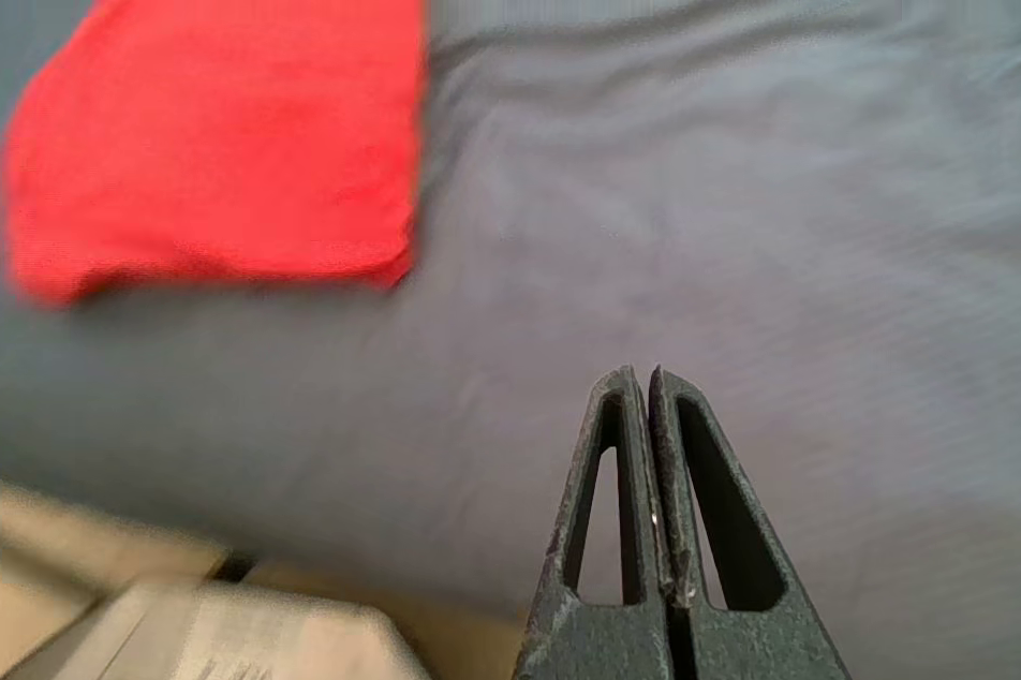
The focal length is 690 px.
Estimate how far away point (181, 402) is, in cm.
36.5
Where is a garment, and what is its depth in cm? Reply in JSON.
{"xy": [222, 138], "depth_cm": 36.9}
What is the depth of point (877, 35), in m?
0.43
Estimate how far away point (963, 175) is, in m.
0.39
